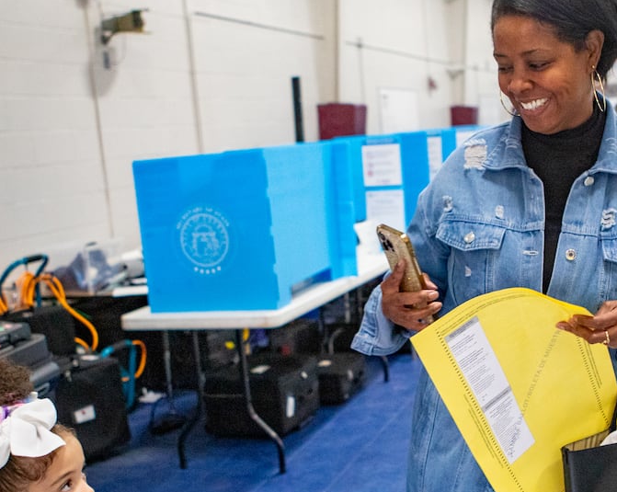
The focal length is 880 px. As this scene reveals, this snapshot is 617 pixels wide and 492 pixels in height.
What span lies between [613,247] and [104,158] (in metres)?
4.34

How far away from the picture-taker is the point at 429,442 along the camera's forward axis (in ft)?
4.66

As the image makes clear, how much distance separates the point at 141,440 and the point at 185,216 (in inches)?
51.9

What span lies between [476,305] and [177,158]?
2.48 meters

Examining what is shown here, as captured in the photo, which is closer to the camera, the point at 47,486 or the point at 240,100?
the point at 47,486

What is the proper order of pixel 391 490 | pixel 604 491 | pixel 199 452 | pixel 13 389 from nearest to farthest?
pixel 604 491, pixel 13 389, pixel 391 490, pixel 199 452

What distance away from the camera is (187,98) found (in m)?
6.17

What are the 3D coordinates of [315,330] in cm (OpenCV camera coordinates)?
(5, 53, 546)

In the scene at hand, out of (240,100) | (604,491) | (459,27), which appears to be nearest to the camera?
(604,491)

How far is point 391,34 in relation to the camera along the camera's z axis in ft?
34.4

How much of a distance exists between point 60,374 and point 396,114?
25.0ft

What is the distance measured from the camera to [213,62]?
6.53 m

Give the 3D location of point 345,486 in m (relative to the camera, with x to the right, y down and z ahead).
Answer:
(0.15, 0.99, 3.56)

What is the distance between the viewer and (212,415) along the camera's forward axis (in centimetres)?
427

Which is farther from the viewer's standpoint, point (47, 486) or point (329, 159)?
point (329, 159)

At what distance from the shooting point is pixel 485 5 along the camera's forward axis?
14.3m

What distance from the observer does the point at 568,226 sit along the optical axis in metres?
1.36

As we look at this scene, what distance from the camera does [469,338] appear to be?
51.1 inches

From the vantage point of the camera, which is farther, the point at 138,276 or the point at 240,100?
the point at 240,100

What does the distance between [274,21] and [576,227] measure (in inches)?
253

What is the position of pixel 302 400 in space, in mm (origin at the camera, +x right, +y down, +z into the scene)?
(-32, 772, 4358)

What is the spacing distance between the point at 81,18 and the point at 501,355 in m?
4.39

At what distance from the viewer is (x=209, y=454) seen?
407cm
